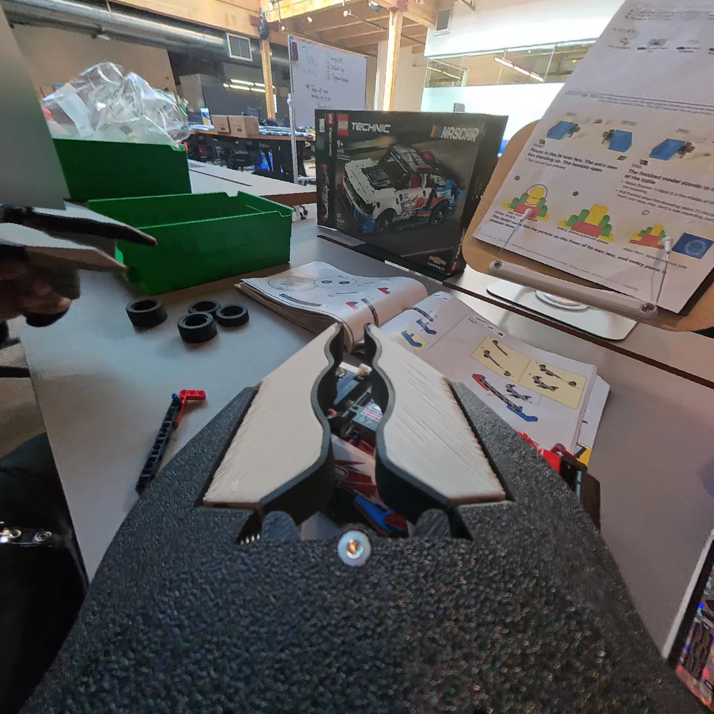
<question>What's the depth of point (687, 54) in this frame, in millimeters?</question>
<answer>392 millimeters</answer>
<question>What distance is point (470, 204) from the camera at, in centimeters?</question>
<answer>54.9 centimeters</answer>
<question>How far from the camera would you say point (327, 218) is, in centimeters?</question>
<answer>84.3 centimeters</answer>
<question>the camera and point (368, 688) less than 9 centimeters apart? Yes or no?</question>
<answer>Yes</answer>
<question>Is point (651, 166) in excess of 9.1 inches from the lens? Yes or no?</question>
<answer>Yes</answer>
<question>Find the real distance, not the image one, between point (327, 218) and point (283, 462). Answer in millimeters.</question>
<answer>879 millimeters</answer>
